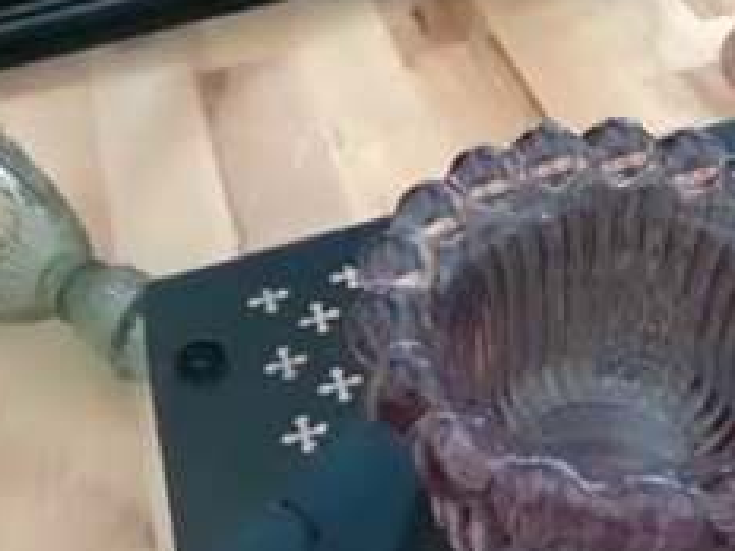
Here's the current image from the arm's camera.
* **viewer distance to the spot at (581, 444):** 0.091 m
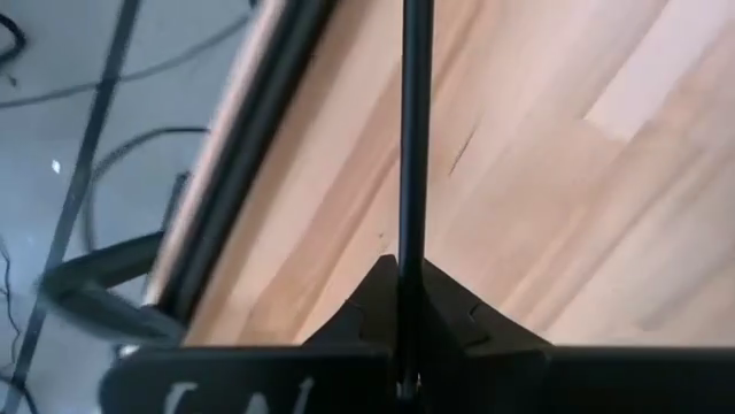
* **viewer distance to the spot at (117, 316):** 0.224 m
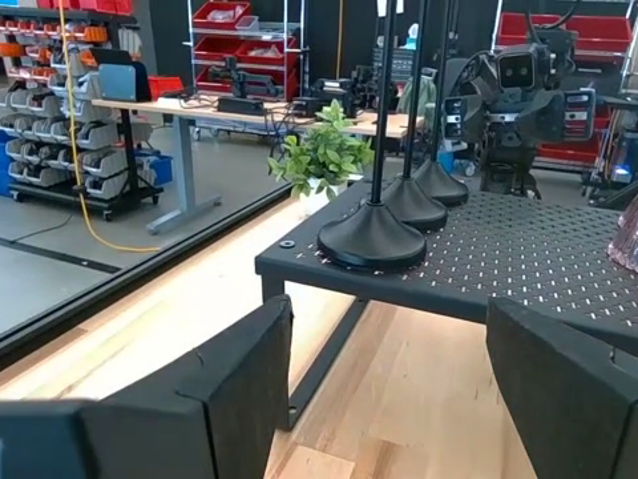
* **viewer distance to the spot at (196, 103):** 2.457 m
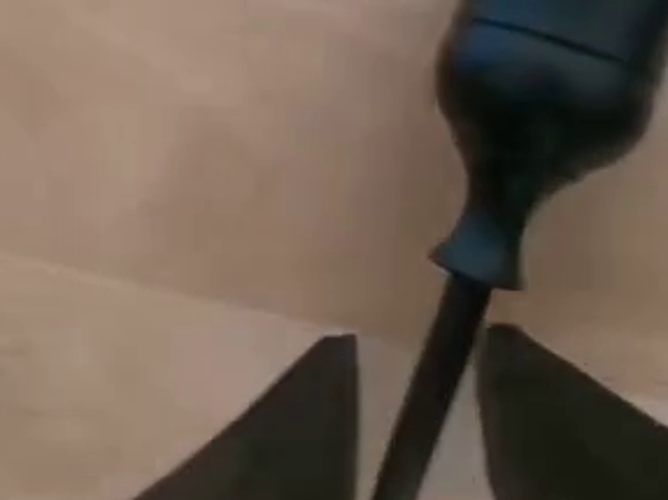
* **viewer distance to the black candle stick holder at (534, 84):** 0.078 m
